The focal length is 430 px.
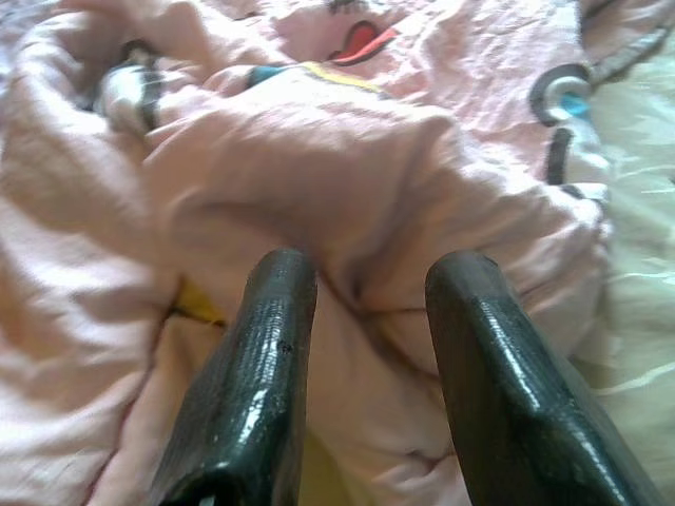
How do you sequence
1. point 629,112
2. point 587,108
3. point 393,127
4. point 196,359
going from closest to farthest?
point 393,127 < point 196,359 < point 587,108 < point 629,112

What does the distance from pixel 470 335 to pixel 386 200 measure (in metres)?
0.09

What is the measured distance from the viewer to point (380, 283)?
176mm

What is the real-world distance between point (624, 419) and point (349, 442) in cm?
13.0

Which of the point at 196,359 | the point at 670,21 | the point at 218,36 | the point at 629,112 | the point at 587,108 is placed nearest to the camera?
the point at 196,359

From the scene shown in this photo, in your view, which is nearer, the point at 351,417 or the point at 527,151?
the point at 351,417

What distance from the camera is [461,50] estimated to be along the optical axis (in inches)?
11.60

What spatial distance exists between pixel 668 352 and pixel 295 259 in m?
0.21

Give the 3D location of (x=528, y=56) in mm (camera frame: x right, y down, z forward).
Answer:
(124, -129, 274)

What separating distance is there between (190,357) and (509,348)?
0.473 feet

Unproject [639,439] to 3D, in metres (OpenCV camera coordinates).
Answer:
(0.134, 0.083, 0.186)

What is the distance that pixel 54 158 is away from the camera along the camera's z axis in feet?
0.61

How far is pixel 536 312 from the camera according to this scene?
163 millimetres

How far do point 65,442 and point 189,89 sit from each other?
157 millimetres

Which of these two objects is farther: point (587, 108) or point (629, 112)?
point (629, 112)

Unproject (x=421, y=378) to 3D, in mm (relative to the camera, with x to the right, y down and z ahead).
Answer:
(34, 54, 179)

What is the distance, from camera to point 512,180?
0.16 m

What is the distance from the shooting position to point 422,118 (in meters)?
0.15

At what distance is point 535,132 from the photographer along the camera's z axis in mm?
252

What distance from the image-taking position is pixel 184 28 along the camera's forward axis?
0.752 feet

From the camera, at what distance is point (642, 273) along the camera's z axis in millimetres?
235

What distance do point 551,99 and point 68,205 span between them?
0.27 metres
